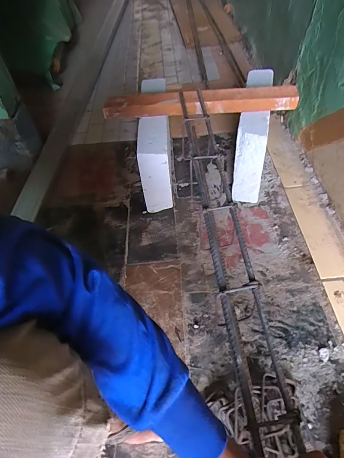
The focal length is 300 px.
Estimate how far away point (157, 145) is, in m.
0.87
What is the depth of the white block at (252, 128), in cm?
87.1
